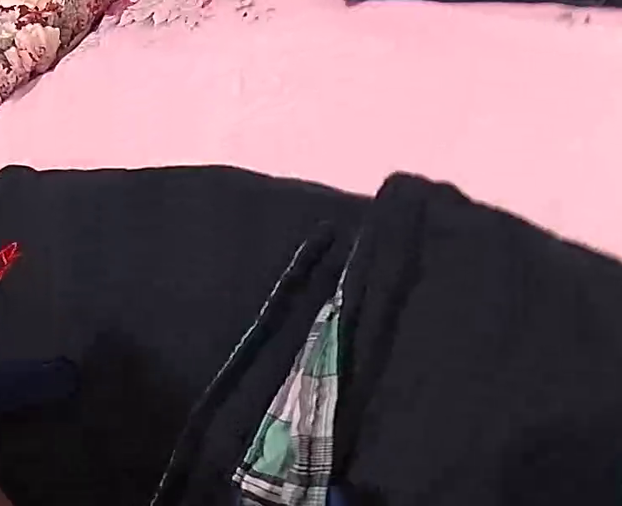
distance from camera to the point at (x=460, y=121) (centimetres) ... 25.4
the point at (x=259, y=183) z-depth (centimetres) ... 20.9
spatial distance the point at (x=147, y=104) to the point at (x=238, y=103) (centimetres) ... 9.1
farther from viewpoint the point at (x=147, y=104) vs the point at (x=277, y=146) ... point at (x=147, y=104)
